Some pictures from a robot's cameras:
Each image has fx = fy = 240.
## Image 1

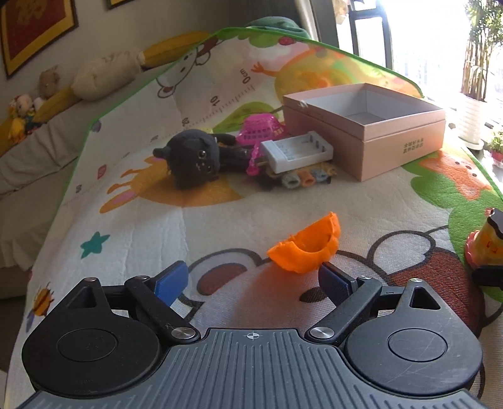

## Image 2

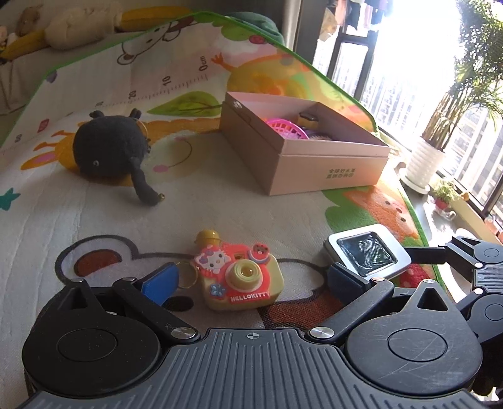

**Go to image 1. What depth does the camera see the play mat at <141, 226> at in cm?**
25.1cm

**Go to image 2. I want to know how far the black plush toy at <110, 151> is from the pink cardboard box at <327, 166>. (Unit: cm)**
23.8cm

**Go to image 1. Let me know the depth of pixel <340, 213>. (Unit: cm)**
21.8cm

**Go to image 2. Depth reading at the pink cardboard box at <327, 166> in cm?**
26.3cm

